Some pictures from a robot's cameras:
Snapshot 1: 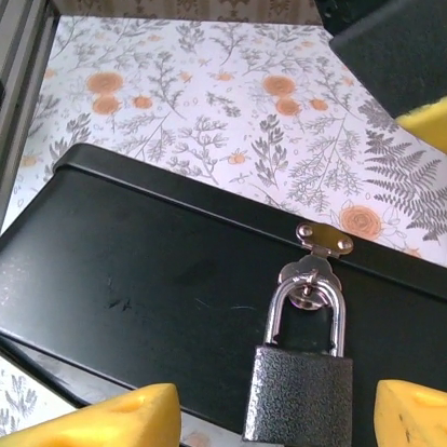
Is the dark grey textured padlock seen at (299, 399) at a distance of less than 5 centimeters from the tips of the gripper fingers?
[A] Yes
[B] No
A

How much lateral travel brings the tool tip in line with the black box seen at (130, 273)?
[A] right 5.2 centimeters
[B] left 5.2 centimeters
B

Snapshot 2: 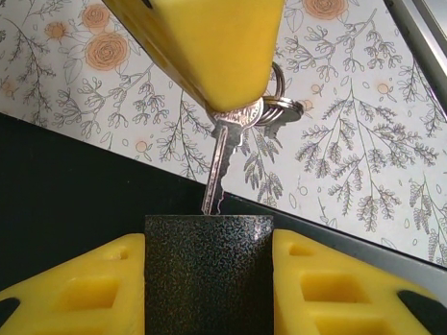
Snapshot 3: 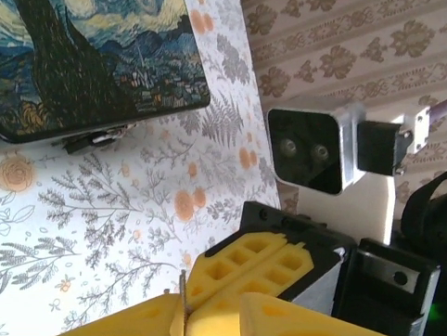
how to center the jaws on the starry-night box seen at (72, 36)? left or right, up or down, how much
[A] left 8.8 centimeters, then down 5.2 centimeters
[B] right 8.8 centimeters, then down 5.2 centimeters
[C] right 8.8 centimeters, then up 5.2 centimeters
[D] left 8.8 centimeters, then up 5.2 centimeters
D

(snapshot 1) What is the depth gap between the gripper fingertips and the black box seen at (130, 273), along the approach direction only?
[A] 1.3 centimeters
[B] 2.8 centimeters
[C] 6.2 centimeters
C

